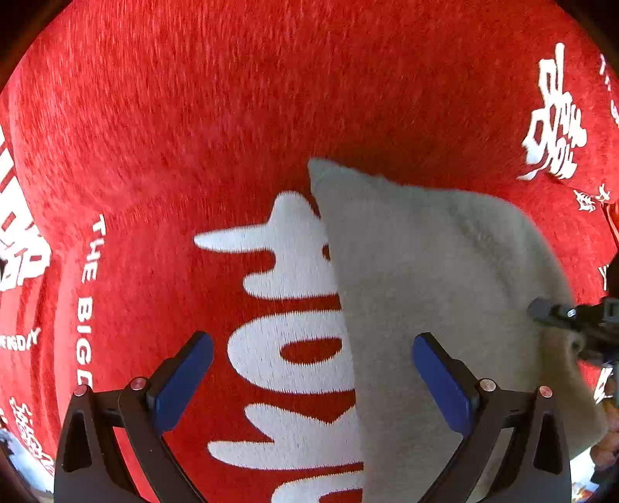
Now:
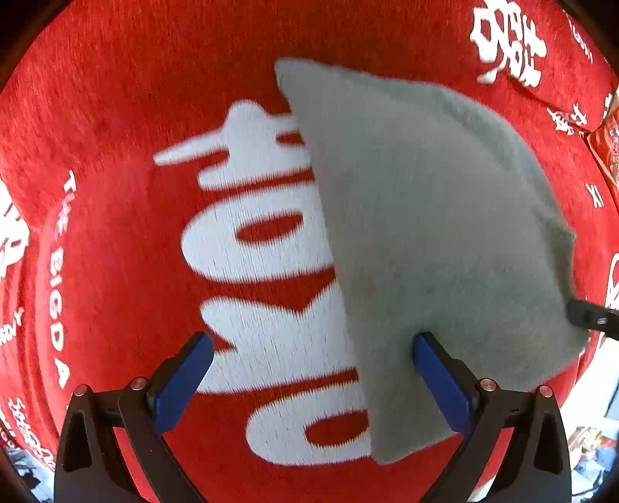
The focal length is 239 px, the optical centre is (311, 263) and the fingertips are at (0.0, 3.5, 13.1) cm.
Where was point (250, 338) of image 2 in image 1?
[286, 436]
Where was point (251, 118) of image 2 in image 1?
[298, 214]
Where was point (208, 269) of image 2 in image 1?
[253, 377]
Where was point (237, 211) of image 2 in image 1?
[282, 327]
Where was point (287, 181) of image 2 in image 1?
[330, 302]
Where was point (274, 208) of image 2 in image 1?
[317, 332]
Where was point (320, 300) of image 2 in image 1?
[346, 415]
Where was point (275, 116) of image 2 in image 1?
[321, 218]
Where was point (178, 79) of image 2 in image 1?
[226, 161]
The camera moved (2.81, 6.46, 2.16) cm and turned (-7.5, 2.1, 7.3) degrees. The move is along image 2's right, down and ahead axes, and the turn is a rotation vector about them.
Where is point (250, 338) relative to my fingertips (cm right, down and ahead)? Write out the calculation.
In image 1: (286, 436)
Lens distortion: too large to triangulate
Depth ≈ 13.7 cm
Right of the camera ≈ -3.7 cm
Down from the camera ≈ 4.5 cm
From the fingertips = (right, down, depth) - fingertips = (-3.7, 4.5, 13.7) - (0.0, 3.5, 13.1) = (-3.7, 1.0, 0.6) cm
Between the fingers? maybe
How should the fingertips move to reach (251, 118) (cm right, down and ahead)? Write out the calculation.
In image 1: (298, 214)
Lens distortion: too large to triangulate
Depth ≈ 18.5 cm
Right of the camera ≈ -5.5 cm
Down from the camera ≈ -13.3 cm
From the fingertips = (right, down, depth) - fingertips = (-5.5, -13.3, 18.5) - (0.0, 3.5, 13.1) = (-5.5, -16.8, 5.4) cm
Between the fingers? no
